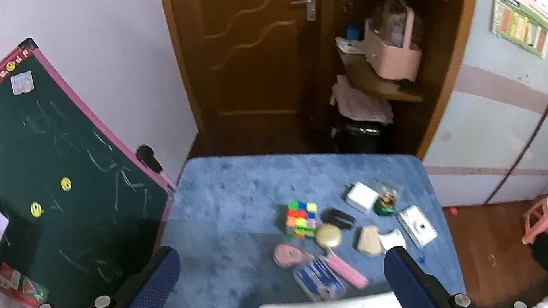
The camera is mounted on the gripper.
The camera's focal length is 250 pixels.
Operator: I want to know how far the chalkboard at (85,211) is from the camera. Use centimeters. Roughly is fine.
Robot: Approximately 42 cm.
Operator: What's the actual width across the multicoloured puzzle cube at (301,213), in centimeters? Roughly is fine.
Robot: The multicoloured puzzle cube at (301,213): about 5 cm.
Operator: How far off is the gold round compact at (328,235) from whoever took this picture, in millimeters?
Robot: 461 mm, roughly.
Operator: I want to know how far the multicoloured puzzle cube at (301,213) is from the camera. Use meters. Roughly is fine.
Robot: Depth: 0.45 m.
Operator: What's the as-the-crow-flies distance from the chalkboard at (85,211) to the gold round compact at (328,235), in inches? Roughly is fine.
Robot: Best guess: 21 in.
